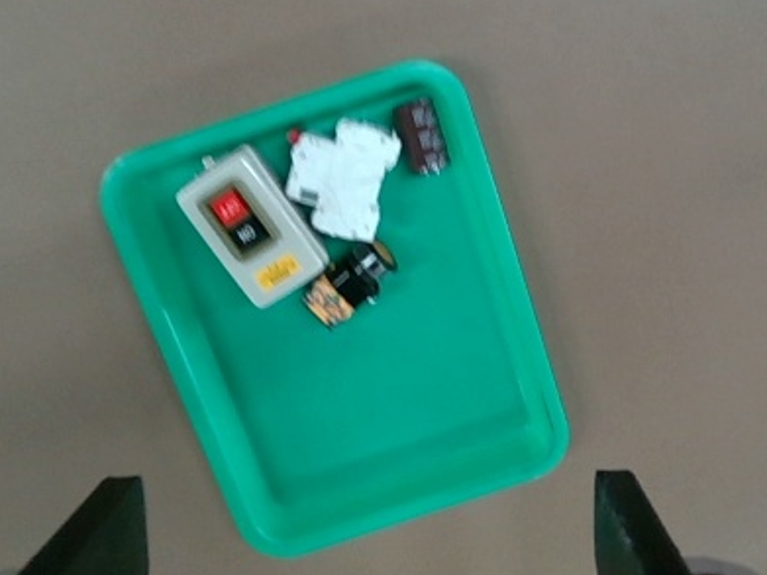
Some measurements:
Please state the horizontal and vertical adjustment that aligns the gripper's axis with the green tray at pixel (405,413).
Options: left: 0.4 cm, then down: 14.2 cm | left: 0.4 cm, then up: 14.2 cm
left: 0.4 cm, then down: 14.2 cm
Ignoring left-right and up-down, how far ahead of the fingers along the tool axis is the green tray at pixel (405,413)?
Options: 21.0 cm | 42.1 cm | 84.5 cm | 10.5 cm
42.1 cm
